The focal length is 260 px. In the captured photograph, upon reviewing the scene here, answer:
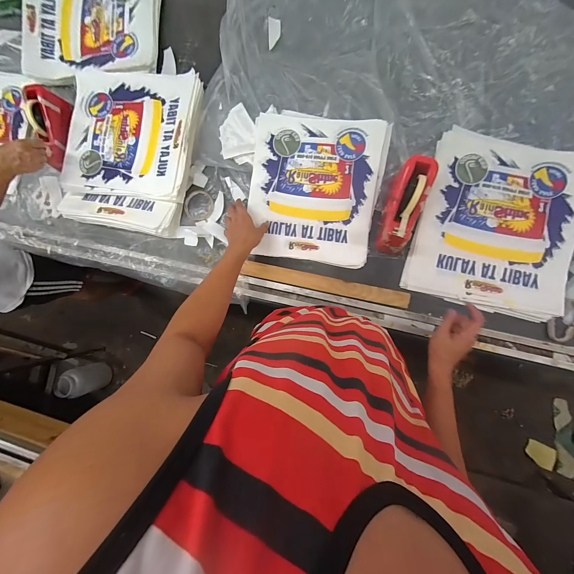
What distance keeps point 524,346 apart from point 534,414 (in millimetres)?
1029

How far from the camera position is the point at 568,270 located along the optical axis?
1.903ft

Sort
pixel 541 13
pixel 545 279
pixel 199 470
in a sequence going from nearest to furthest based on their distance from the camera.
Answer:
pixel 199 470, pixel 545 279, pixel 541 13

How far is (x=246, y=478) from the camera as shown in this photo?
14.4cm

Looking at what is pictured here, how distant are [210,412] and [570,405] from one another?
176.5 centimetres

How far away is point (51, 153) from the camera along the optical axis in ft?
2.389

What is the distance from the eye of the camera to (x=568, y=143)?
2.014 feet

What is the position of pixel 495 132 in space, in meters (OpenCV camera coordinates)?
(0.509, -0.379, 0.627)

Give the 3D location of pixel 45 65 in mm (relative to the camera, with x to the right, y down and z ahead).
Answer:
(-703, -646, 746)

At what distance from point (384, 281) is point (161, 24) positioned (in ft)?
3.222

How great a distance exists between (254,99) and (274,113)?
65 millimetres

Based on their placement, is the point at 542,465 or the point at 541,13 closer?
the point at 541,13

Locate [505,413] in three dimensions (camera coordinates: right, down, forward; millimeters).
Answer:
(1084, 628, 1271)

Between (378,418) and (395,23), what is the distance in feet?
3.067

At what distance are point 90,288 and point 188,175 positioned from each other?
1071 millimetres

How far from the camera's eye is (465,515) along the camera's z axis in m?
0.204

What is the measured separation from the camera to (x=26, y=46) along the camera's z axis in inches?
29.33

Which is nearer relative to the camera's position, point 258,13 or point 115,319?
point 258,13

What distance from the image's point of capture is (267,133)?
70.0cm

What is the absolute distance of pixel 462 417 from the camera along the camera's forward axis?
1.377 metres

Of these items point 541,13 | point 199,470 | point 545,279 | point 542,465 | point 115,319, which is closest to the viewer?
point 199,470

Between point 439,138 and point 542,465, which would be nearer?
point 439,138

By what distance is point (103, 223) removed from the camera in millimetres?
718
